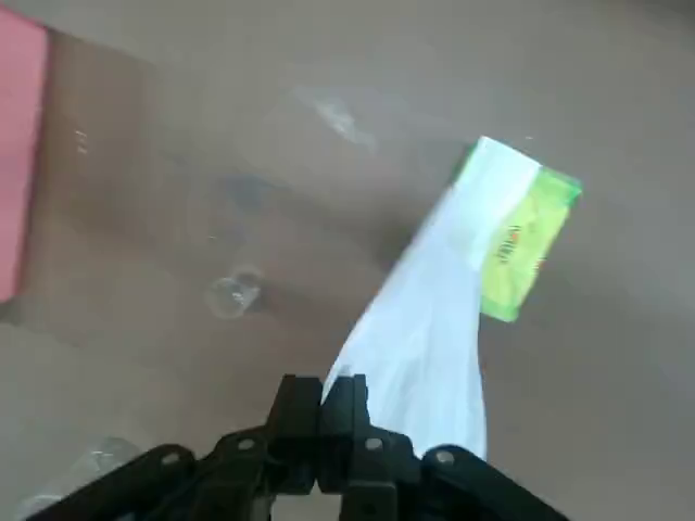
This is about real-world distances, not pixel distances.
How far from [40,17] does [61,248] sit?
234 millimetres

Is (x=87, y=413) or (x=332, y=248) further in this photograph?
(x=87, y=413)

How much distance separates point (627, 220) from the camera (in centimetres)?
38.2

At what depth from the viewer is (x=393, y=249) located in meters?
0.42

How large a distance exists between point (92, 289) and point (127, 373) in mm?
106

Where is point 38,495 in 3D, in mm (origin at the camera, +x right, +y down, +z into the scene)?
(-408, 301, 545)

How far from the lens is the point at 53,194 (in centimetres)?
45.6

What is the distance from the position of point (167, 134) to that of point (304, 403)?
0.39m

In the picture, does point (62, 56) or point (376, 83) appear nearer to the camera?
point (376, 83)

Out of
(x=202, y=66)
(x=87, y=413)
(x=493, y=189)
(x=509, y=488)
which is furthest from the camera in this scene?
(x=87, y=413)

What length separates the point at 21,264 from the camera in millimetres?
479

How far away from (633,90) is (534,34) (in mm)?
99

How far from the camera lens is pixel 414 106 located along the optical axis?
38.8 centimetres

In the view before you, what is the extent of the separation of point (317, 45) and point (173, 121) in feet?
0.54

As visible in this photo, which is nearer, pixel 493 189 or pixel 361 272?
pixel 493 189

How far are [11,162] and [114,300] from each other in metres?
0.17

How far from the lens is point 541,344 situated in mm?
416

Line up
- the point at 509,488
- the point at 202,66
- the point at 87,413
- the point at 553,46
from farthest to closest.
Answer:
the point at 87,413 > the point at 202,66 > the point at 553,46 > the point at 509,488

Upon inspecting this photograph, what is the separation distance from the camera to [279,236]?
1.412 feet

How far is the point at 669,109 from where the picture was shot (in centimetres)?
36.0

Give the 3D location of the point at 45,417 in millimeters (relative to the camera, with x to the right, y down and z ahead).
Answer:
(-381, 190, 519)

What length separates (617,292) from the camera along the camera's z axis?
39.6 centimetres

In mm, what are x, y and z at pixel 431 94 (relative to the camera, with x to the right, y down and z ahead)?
(74, -156, 384)
